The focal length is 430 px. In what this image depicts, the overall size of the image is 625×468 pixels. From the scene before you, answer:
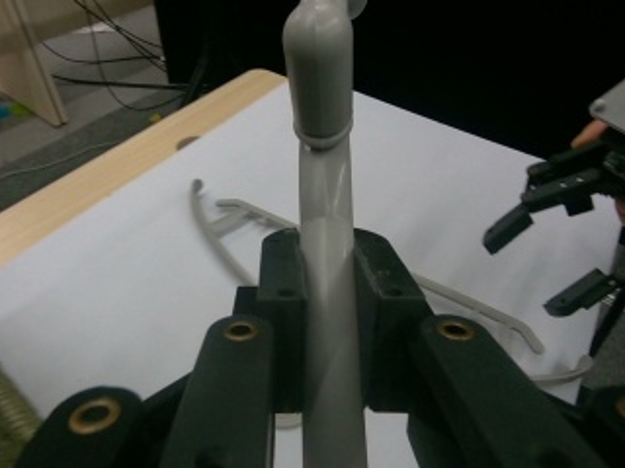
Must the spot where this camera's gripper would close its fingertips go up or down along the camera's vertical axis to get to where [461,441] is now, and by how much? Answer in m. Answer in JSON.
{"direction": "down", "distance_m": 0.020}

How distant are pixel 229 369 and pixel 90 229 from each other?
17.57 inches

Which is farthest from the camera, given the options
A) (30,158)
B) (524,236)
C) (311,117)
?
(30,158)

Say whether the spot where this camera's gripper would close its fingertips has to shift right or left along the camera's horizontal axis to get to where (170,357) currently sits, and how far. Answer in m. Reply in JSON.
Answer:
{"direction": "left", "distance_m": 0.124}

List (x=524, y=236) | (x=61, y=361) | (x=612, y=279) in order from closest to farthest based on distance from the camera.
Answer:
(x=612, y=279), (x=61, y=361), (x=524, y=236)

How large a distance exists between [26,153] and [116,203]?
1.412 meters

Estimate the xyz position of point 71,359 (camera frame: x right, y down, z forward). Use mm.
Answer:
(-205, 107, 347)

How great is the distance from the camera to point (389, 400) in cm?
8.5

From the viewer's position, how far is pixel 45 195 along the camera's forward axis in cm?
50.2

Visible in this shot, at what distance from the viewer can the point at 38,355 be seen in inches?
13.64

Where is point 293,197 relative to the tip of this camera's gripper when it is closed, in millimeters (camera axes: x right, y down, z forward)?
(-25, -50, 386)

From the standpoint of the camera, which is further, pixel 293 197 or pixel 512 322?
pixel 293 197

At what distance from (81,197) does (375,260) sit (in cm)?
50.7

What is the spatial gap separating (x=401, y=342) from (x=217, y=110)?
0.628m

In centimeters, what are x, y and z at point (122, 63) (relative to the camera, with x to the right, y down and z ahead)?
(-93.1, -83.5, 200.9)

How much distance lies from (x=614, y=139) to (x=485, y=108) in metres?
0.802

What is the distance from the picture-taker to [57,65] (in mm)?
1941

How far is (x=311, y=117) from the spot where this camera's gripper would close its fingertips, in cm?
3.8

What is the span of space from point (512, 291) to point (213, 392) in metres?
0.433

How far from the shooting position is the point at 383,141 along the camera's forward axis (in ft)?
1.912

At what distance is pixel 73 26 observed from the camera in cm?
149.7

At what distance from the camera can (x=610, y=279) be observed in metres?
0.275

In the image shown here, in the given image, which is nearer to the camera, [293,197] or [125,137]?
[293,197]

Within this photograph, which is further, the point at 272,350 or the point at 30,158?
the point at 30,158

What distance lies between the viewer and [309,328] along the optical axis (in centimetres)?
9.2

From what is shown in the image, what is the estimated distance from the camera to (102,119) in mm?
1720

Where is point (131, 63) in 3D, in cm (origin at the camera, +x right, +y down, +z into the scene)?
(-88.0, -83.2, 200.5)
